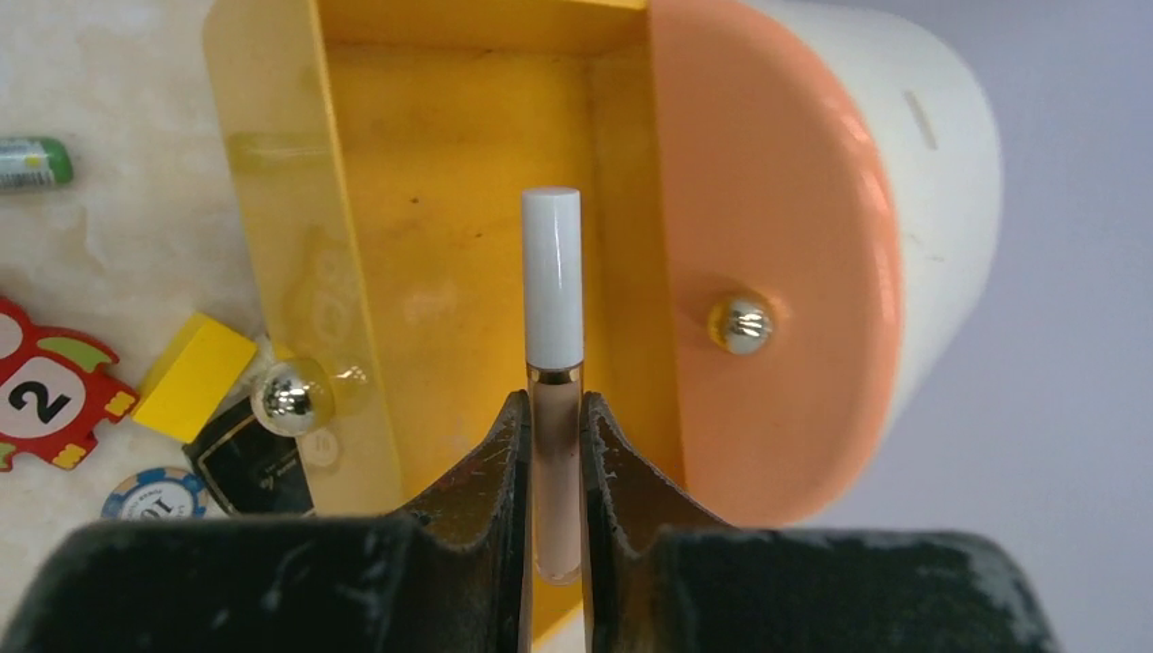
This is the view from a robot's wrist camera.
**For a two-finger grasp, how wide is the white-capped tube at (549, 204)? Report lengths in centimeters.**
1.2 cm

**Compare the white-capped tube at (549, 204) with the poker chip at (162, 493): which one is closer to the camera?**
The white-capped tube

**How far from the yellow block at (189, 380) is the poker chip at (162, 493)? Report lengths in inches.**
2.4 in

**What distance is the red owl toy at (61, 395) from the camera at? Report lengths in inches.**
8.8 in

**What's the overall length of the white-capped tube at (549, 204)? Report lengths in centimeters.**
3.9 cm

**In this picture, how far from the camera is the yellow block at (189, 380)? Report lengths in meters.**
0.247 m

